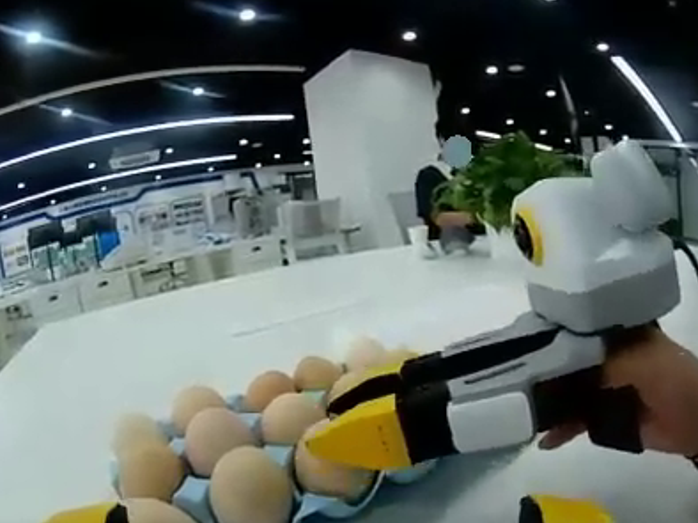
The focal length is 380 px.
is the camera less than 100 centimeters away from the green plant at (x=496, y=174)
Yes
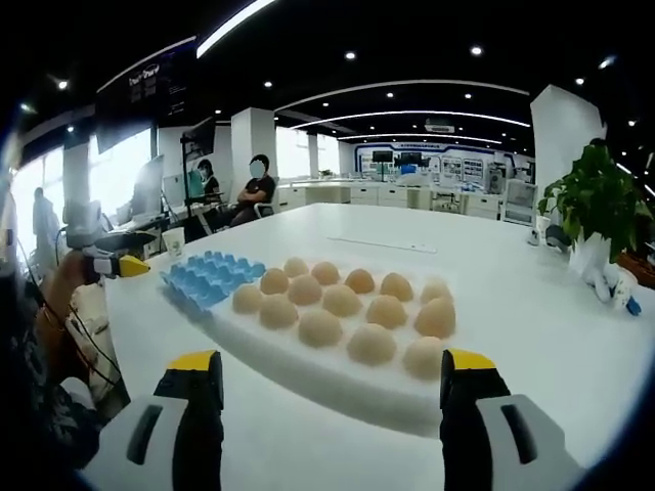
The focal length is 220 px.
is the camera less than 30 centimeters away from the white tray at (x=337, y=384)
Yes
